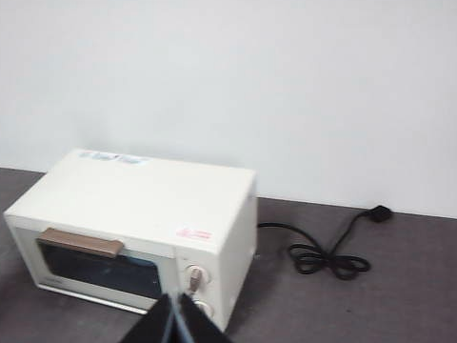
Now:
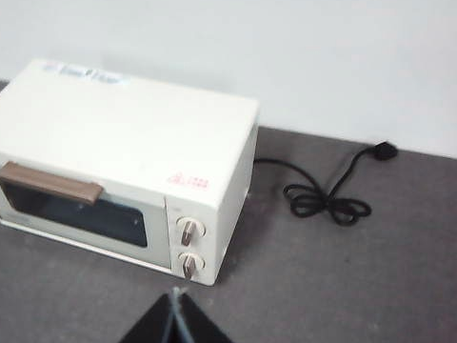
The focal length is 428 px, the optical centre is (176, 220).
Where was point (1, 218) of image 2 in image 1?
[39, 283]
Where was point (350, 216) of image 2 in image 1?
[351, 271]
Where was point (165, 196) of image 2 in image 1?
[174, 247]
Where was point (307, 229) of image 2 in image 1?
[310, 284]
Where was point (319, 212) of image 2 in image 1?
[321, 269]
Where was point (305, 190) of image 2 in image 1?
[307, 249]
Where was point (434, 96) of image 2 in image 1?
[415, 163]
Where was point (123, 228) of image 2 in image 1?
[141, 283]
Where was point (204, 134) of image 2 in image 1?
[206, 199]
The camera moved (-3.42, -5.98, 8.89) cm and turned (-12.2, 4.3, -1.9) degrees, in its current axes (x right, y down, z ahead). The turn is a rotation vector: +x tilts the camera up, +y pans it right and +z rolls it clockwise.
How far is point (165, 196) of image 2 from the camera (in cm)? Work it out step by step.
Same point in image 1: (174, 247)
Lens distortion: small
With the camera's turn undone = (174, 247) rotated by (12.2, -4.3, 1.9) degrees = (142, 155)
Parallax in y = 155 − 196 = -41 px
Pixels from centre = 155 − 220 = -65 px
Depth = (focal length × move down − pixels from centre × move ahead) ÷ parallax = (428 × (-5.98) − (-65) × 8.89) ÷ (-41) = (-2559.44 − (-577.85)) ÷ (-41) = -1981.59 ÷ (-41) = 48.3 cm
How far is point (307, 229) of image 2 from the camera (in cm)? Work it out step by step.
Same point in image 1: (310, 284)
Lens distortion: small
With the camera's turn undone = (310, 284) rotated by (12.2, -4.3, 1.9) degrees = (274, 196)
Parallax in x = 274 − 307 = -33 px
Pixels from centre = 274 − 176 = 98 px
Depth = (focal length × move right − pixels from centre × move ahead) ÷ parallax = (428 × (-3.42) − 98 × 8.89) ÷ (-33) = (-1463.76 − 871.22) ÷ (-33) = -2334.98 ÷ (-33) = 70.8 cm
